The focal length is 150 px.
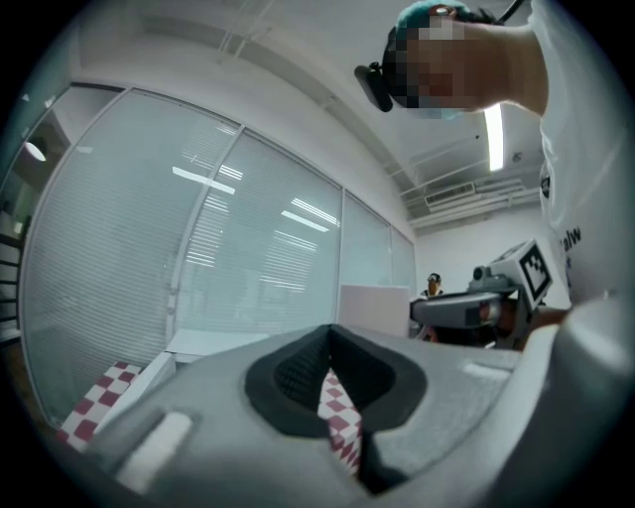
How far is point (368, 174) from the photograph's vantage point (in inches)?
88.84

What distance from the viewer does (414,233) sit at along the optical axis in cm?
328.1

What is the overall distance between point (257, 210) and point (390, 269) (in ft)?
6.592

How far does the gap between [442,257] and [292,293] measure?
11.223 feet

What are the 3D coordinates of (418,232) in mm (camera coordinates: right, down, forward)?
(2520, -504, 3366)

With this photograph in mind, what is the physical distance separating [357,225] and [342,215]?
0.927 ft

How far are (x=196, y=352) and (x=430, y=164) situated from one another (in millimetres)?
3908

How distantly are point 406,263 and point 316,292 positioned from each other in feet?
7.309

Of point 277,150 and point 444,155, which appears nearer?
point 277,150

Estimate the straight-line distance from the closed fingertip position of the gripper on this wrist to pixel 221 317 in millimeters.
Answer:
962

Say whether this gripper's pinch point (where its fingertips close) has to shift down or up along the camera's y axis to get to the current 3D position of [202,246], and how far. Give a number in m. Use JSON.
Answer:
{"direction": "up", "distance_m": 0.090}

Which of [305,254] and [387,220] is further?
[387,220]

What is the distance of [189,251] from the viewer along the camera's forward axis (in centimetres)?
72.1

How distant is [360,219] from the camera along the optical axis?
6.140 feet

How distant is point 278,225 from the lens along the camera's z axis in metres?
1.144

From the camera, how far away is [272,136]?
47.44 inches

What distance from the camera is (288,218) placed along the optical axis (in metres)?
1.210

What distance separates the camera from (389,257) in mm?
2212

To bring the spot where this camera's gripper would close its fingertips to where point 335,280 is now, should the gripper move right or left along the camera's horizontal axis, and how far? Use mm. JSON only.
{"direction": "right", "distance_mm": 159}

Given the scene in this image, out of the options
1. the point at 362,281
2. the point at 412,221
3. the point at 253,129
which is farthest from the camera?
the point at 412,221

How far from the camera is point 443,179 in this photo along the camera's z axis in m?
2.466

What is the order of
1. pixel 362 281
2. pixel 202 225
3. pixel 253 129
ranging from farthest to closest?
1. pixel 362 281
2. pixel 253 129
3. pixel 202 225

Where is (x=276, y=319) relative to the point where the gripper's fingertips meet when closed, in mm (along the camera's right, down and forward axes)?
(-310, 431, 889)

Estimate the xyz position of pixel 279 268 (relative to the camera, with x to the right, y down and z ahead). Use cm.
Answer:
(-29.2, 11.8, 109.2)

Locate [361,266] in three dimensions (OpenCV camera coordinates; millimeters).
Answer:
(508, 163, 1718)

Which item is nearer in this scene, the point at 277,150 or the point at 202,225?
the point at 202,225

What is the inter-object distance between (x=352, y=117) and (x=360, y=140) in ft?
1.530
